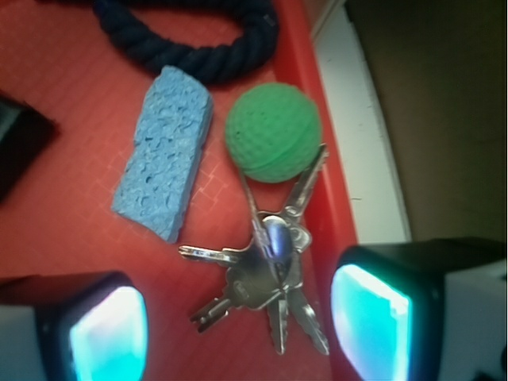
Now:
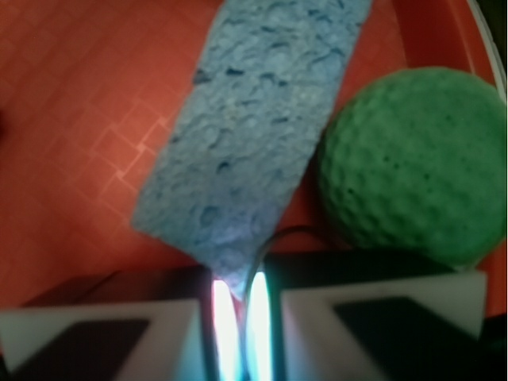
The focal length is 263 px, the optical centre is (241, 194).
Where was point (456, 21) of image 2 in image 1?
[298, 58]
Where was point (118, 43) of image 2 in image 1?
[122, 85]
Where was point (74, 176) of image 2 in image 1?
[100, 154]
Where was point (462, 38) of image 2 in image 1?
[301, 68]
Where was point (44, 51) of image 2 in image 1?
[82, 91]
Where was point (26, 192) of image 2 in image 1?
[74, 163]
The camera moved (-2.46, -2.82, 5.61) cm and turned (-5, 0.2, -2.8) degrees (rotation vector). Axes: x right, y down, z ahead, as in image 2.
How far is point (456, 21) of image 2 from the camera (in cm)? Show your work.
Match in image 1: (298, 58)
Lens distortion: too large to triangulate
Depth ≈ 5.8 cm
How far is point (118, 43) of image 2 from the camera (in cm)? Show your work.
Match in image 1: (122, 85)
Lens distortion: too large to triangulate
Depth ≈ 6.4 cm
